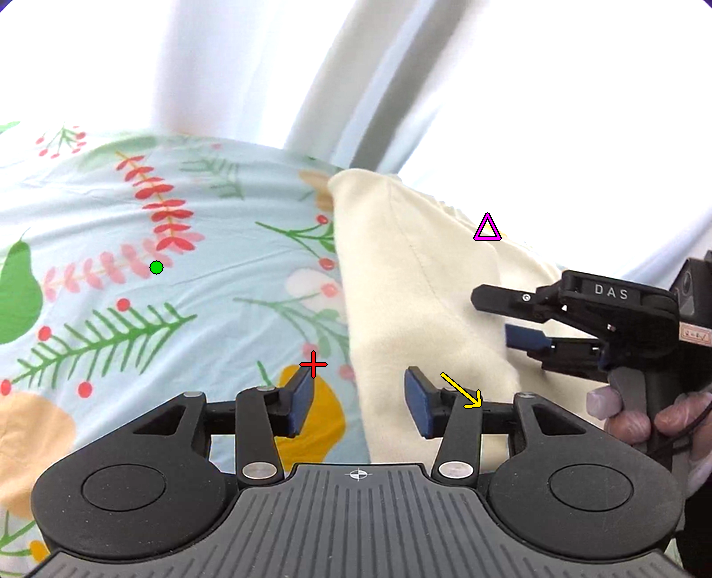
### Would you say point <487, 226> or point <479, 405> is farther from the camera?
Point <487, 226>.

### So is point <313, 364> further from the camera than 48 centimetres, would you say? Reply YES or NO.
NO.

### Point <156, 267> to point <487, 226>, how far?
46 centimetres.

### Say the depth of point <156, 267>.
20 centimetres.

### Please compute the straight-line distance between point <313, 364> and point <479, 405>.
14 centimetres.

